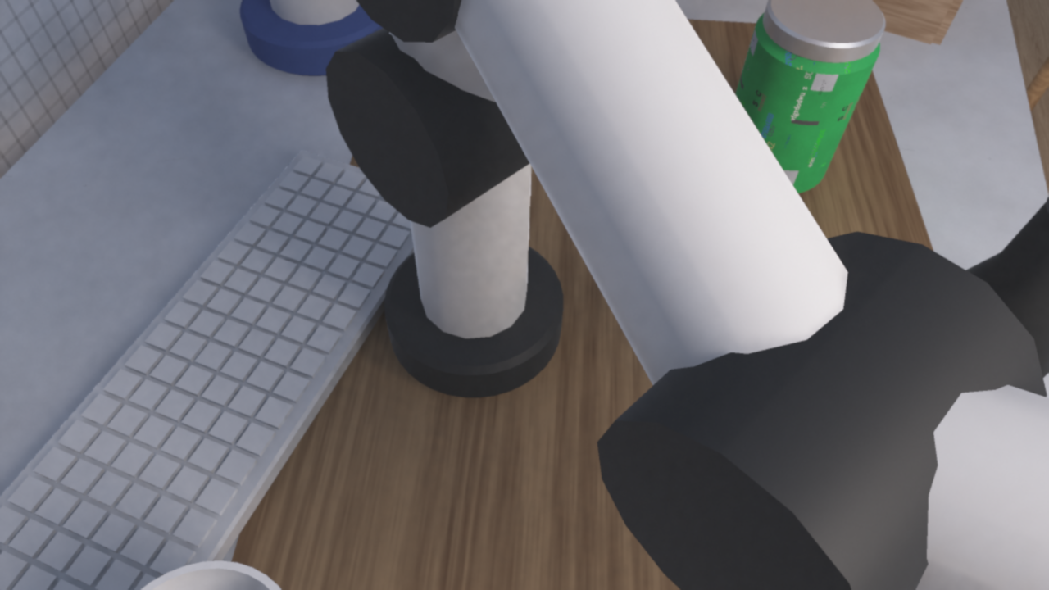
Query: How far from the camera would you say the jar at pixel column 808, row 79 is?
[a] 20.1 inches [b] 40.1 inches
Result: a
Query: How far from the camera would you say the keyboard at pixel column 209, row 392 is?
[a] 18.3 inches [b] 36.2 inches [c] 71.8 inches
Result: a
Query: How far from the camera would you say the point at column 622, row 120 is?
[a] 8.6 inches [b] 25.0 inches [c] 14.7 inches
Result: a
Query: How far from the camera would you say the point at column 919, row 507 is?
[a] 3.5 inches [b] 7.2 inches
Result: b
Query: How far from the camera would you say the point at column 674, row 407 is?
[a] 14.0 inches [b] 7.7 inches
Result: b
